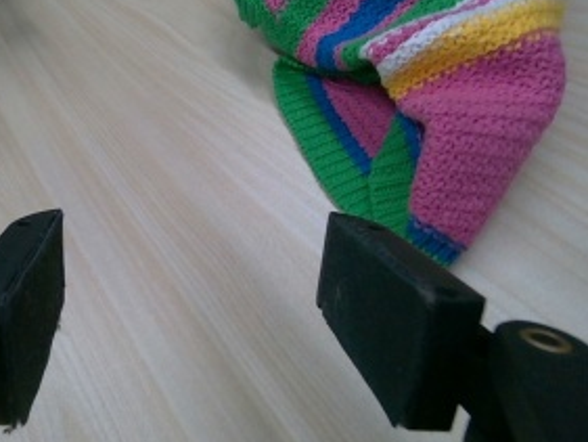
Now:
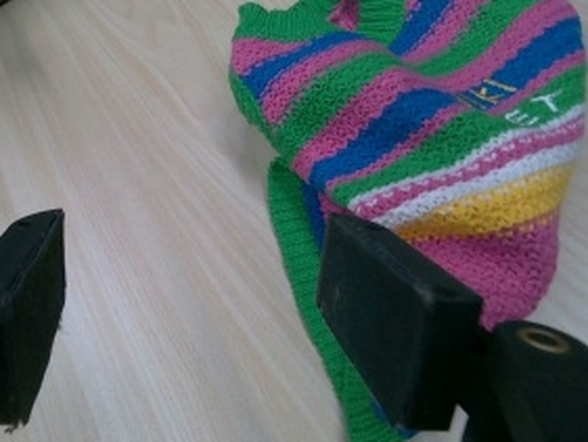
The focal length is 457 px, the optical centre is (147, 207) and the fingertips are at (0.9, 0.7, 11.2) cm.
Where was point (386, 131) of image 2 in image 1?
out of view
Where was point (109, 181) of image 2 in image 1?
[117, 110]
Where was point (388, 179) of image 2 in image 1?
[394, 25]
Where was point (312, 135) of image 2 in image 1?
[314, 17]
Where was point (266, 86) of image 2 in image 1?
out of view
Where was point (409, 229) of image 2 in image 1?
[421, 64]
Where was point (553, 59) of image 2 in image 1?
out of view
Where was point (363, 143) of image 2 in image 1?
[364, 13]
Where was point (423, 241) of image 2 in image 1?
[435, 80]
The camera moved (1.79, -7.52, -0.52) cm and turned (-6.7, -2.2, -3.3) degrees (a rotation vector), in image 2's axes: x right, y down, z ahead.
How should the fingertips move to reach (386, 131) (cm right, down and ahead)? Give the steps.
In image 1: out of view, so can't triangulate
Depth by eye ≈ 18.1 cm
Right of the camera = (x - centre x) · depth / focal length = (386 - 147) · 18.1 / 457 = 9.5 cm
Down from the camera = (y - centre y) · depth / focal length = (131 - 207) · 18.1 / 457 = -3.0 cm
From the fingertips = (right, down, depth) - fingertips = (9.5, -3.0, 18.1) - (0.9, 0.7, 11.2) = (8.6, -3.7, 6.9) cm
Is that point where the fingertips would close? no
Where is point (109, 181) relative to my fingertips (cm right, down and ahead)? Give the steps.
In image 1: (117, 110)
Lens distortion: small
Corrected for the turn = (117, 110) rotated by (6.7, 2.2, 3.3) degrees = (141, 52)
Disparity in y = 52 - 181 = -129 px
Pixels from centre = 52 - 207 = -155 px
Depth = (focal length · move down - pixels from centre · move ahead) / disparity = (457 · (-7.52) - (-155) · (-0.52)) / (-129) = (-3436.64 - 80.6) / (-129) = -3517.24 / (-129) = 27.3 cm
Right of the camera = (x - centre x) · depth / focal length = (109 - 147) · 27.3 / 457 = -2.3 cm
Down from the camera = (y - centre y) · depth / focal length = (181 - 207) · 27.3 / 457 = -1.6 cm
From the fingertips = (right, down, depth) - fingertips = (-2.3, -1.6, 27.3) - (0.9, 0.7, 11.2) = (-3.2, -2.3, 16.1) cm
Is that point where the fingertips would close? no
